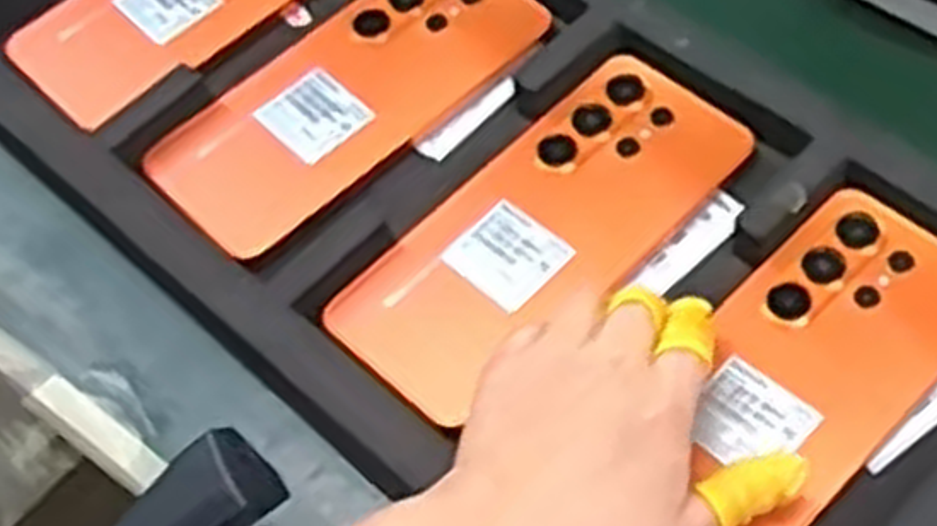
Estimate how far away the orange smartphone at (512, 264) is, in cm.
50.7
